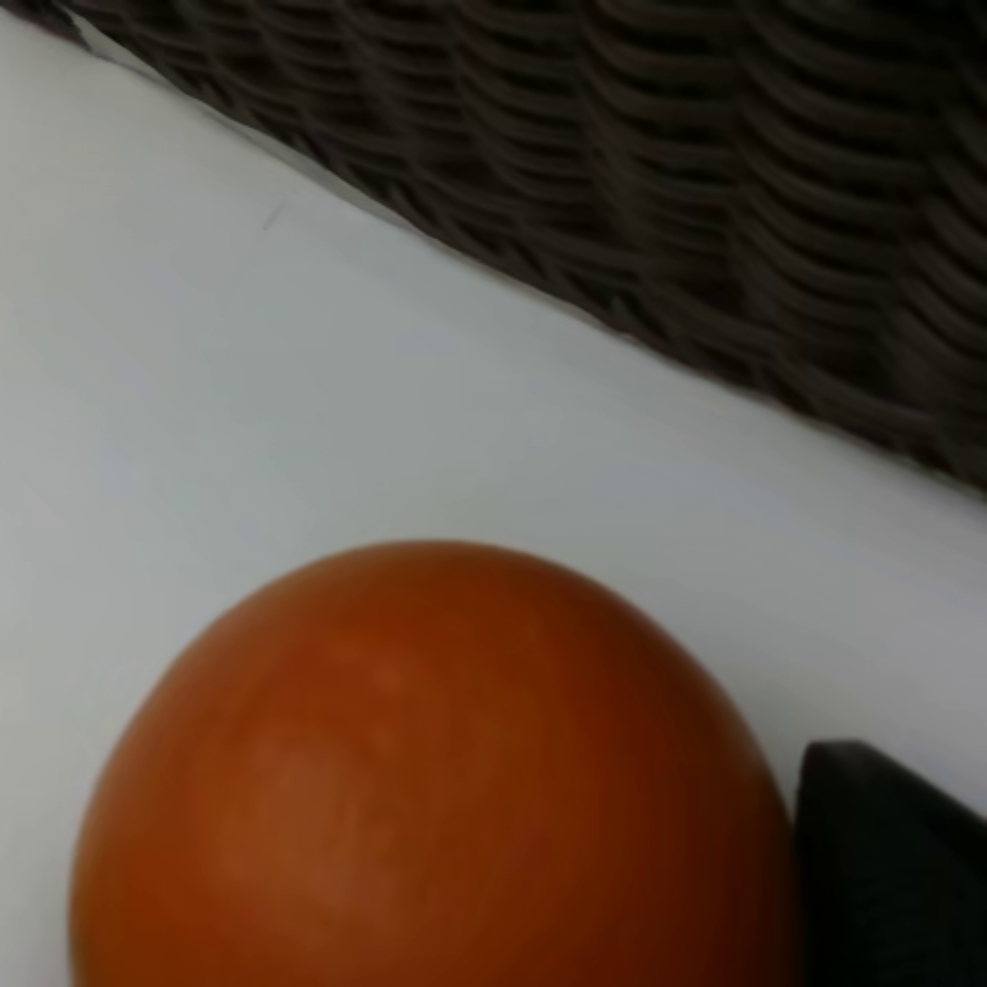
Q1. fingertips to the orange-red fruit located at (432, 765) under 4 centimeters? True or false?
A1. True.

